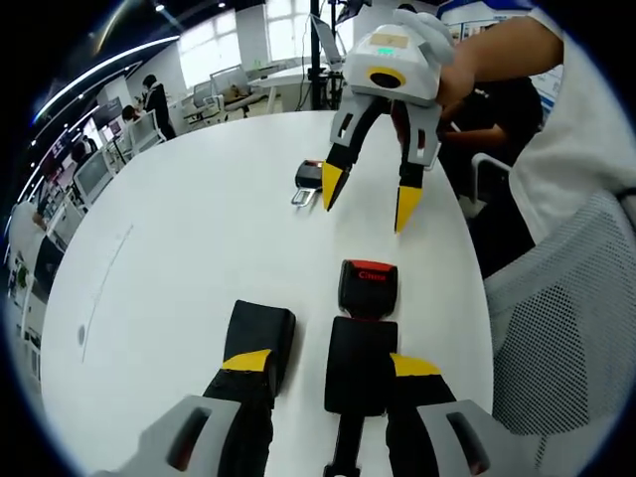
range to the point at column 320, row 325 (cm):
17
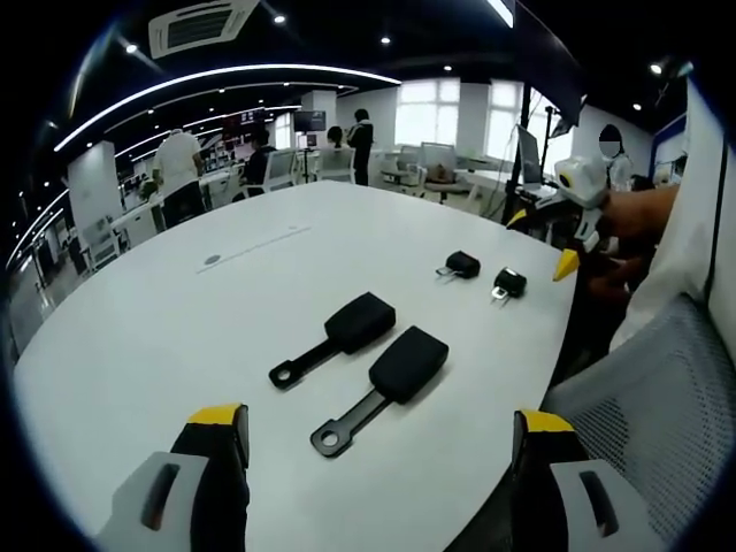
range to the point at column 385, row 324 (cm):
28
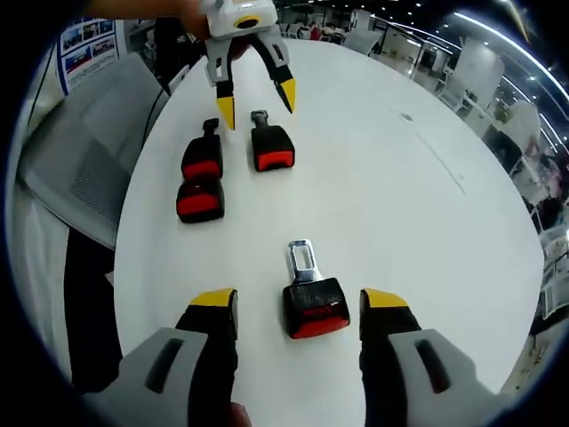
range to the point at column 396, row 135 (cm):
37
